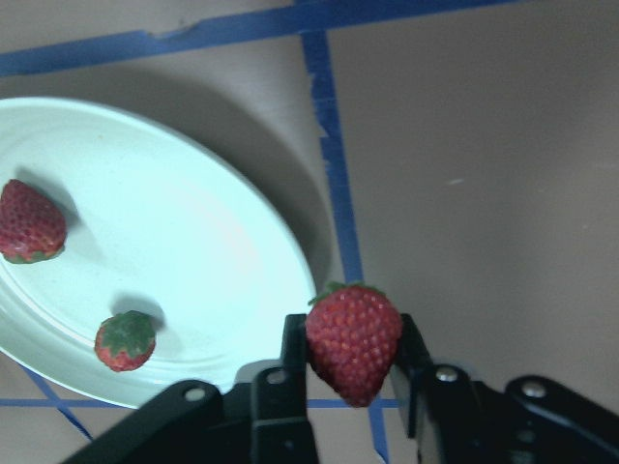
Q1. Report the point-to-point distance between the point at (70, 159) and the point at (251, 291). Answer in cm. Leave out the unit.
A1. 10.3

Q2. Tell me if the point at (461, 297) is nearer to the camera than 12 centimeters.
A2. no

Q3. What's the depth to the point at (169, 73) (cm)? Leave out the unit.
A3. 17.7

Q4. please estimate depth for the point at (478, 222)
Answer in cm. Leave out the unit.
A4. 20.4

Q5. Estimate how far from the lens the point at (70, 159) is. Answer in cm. Leave out the unit.
A5. 19.5

